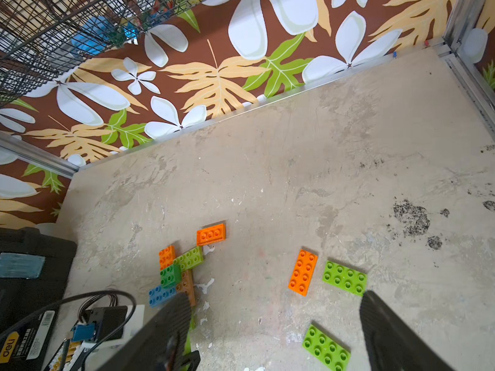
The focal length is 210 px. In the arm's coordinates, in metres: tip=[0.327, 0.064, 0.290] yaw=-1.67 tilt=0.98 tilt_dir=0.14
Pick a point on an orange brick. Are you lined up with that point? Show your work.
Orange brick: pixel (299, 282)
Going straight down, the gripper lands at: (333, 300)
Offset right in the picture ≈ -0.049 m
Offset up in the picture ≈ 0.024 m
Picture right, in the arm's axes = (cos(yaw), sin(yaw)) = (cos(-1.67), sin(-1.67)) = (-0.099, -0.995)
Picture up, in the arm's axes = (-sin(yaw), cos(yaw)) = (0.995, -0.099)
Move = offset right × picture right + offset up × picture up = -0.049 × (-0.099, -0.995) + 0.024 × (0.995, -0.099) = (0.029, 0.046) m
New position = tip + move = (0.327, 0.064) + (0.029, 0.046) = (0.356, 0.110) m
Length of the move = √(0.029² + 0.046²) = 0.054 m
Lined up (within 0.02 m)? 0.054 ≥ 0.02, so no
